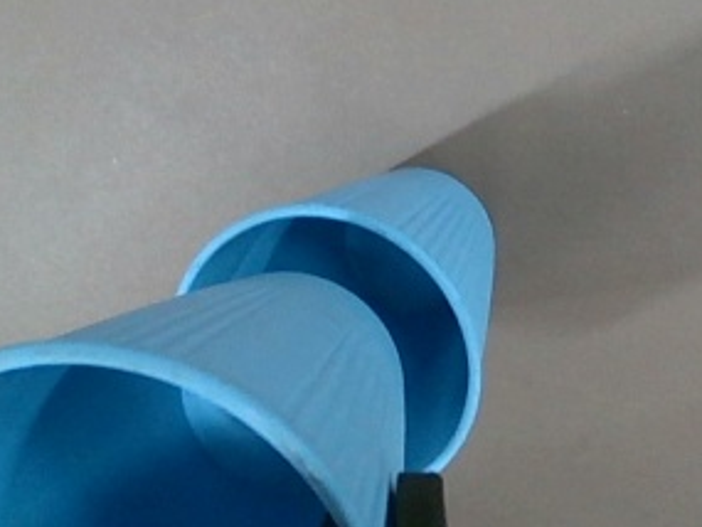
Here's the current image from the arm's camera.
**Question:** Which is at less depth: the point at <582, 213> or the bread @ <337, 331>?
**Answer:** no bread in view

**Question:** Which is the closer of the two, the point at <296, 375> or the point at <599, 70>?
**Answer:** point at <296, 375>

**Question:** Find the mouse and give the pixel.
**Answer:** can't see any mouse

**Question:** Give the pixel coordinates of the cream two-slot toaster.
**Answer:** can't see any cream two-slot toaster

